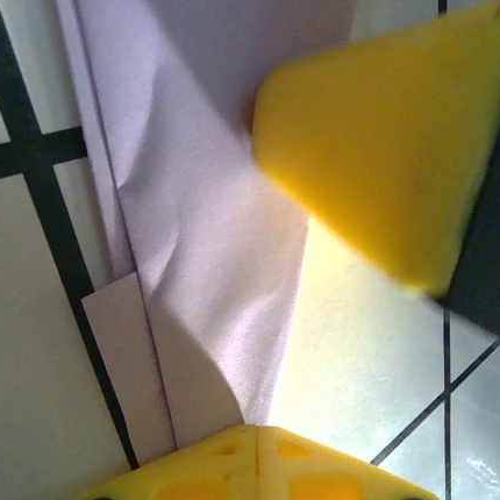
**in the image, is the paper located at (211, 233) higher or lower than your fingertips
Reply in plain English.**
In the image, the paper located at (211, 233) appears higher than the fingertips.

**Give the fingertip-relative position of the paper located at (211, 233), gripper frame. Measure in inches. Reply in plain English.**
You'd move 0.3 in to the left, 1.8 in up and 0.2 in forward.

